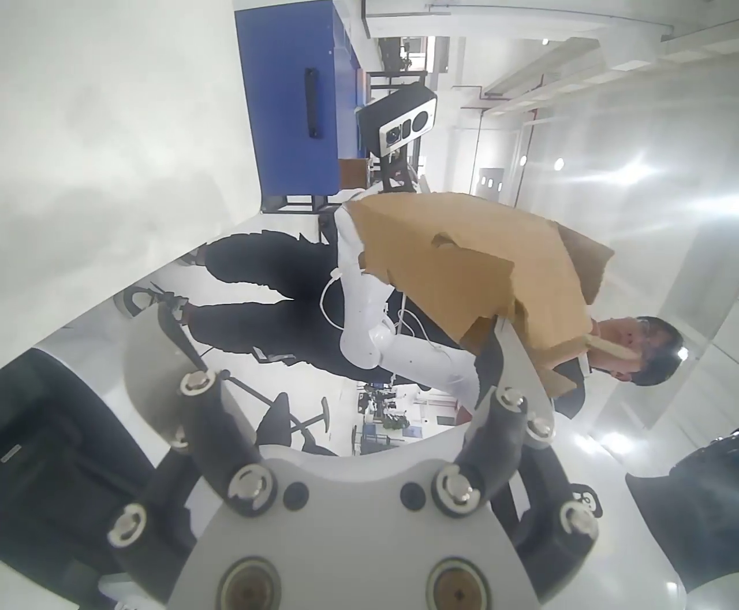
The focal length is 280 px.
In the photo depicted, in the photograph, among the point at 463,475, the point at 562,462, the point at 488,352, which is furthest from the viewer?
the point at 562,462

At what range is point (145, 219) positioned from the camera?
325mm

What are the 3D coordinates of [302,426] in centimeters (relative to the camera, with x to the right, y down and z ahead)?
(-35.1, 76.4, 172.0)

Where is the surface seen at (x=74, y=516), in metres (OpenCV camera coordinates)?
(-0.604, 0.449, 0.515)

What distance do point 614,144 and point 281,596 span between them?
703.9cm

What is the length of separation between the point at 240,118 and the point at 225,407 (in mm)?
613

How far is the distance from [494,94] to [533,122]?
48.47 inches

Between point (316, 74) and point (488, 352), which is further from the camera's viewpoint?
point (316, 74)

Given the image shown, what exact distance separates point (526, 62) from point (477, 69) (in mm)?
1055

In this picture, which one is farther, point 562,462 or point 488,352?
point 562,462

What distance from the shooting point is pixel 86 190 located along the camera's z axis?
0.254 m

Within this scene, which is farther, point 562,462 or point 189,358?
point 562,462

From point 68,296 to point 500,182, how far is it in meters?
8.306

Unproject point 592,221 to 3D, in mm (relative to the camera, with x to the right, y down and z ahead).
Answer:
(4395, -1562, 4970)

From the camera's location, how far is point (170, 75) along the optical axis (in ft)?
1.112

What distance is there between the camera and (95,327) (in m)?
0.870

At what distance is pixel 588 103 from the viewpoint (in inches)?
197.11

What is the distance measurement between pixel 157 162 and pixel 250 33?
1.566ft

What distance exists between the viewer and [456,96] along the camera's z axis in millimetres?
6355

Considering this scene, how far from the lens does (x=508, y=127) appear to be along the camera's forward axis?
254.46 inches

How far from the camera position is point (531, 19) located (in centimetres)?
415.9

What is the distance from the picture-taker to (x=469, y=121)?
652.9cm

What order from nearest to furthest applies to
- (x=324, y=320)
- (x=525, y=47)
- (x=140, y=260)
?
(x=140, y=260) < (x=324, y=320) < (x=525, y=47)
